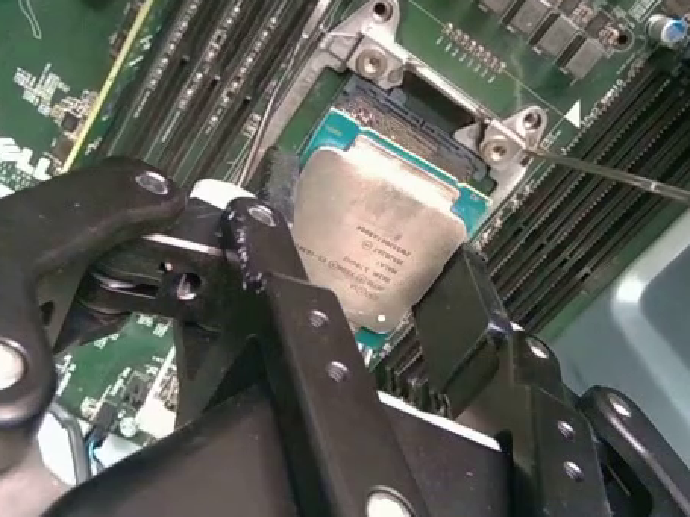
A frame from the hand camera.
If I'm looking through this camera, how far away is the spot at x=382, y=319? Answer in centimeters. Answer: It's 15.5 cm away.
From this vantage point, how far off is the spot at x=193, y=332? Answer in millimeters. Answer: Maybe 108 mm.
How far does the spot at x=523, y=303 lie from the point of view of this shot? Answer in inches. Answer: About 8.5 in.
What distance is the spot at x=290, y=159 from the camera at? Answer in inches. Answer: That's 5.6 in.
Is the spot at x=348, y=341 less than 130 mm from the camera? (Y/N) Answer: Y
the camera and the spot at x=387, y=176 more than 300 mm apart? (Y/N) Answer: N
